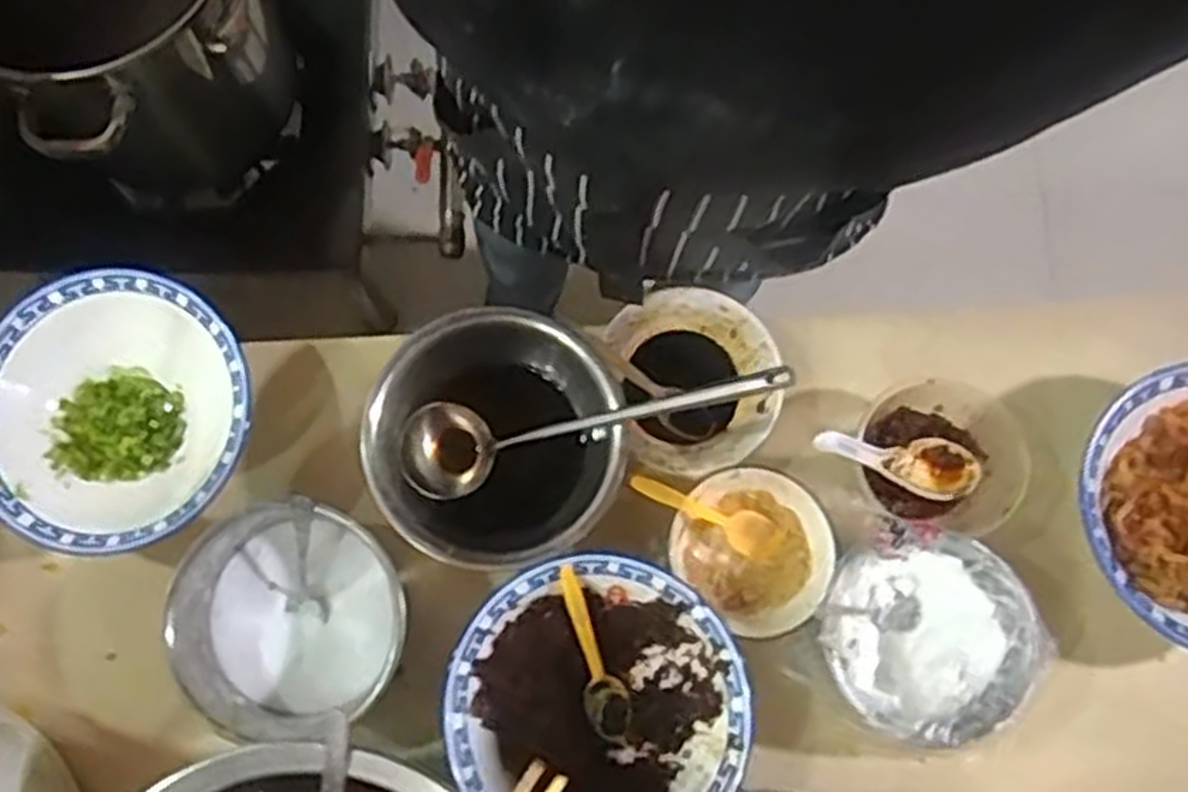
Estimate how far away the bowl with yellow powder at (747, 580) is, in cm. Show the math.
Edges: (752, 466), (752, 640)
Real span ≈ 12.2 cm
Span in the image = 640 − 466 = 174 px
Focal length ≈ 970 px
Depth = focal length × real span ÷ span in the image = 970 × 12.2 ÷ 174 = 68.0 cm
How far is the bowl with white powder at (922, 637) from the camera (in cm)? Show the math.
Edges: (817, 640), (1053, 640)
Real span ≈ 15.6 cm
Span in the image = 1053 − 817 = 236 px
Depth = focal length × real span ÷ span in the image = 970 × 15.6 ÷ 236 = 64.1 cm
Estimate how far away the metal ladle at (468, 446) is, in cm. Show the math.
Edges: (404, 425), (794, 383)
Real span ≈ 26.2 cm
Span in the image = √((794 − 404)² + (425 − 383)²) = 392 px
Depth = focal length × real span ÷ span in the image = 970 × 26.2 ÷ 392 = 64.8 cm
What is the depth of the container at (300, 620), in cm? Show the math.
Edges: (292, 497), (291, 741)
Real span ≈ 16.4 cm
Span in the image = √((292 − 291)² + (741 − 497)²) = 244 px
Depth = focal length × real span ÷ span in the image = 970 × 16.4 ÷ 244 = 65.2 cm
